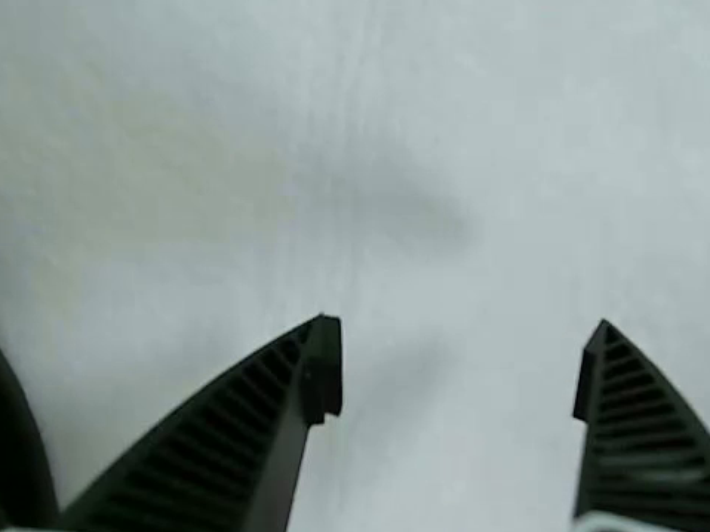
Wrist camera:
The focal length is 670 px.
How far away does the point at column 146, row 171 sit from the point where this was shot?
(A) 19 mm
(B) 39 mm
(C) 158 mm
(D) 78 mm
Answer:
(C)
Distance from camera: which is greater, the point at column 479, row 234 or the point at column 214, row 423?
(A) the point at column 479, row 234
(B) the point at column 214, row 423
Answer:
(A)
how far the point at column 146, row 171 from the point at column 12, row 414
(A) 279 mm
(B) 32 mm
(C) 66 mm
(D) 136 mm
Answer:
(C)
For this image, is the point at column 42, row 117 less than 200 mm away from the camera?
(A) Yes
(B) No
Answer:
(A)
